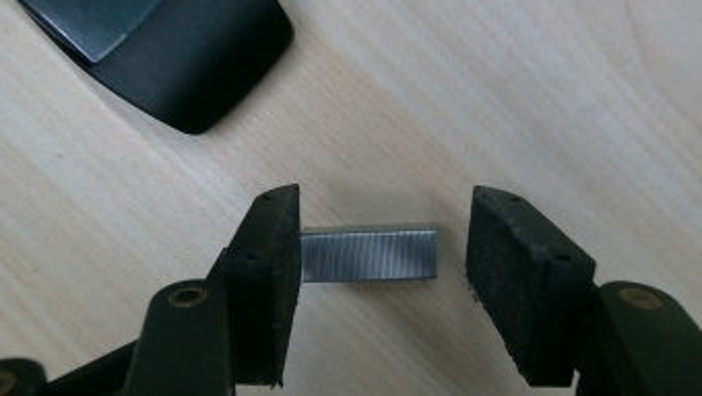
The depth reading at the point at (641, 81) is 11 centimetres.
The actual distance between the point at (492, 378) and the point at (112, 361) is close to 10 centimetres.
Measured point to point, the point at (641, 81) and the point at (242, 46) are 10 centimetres apart.
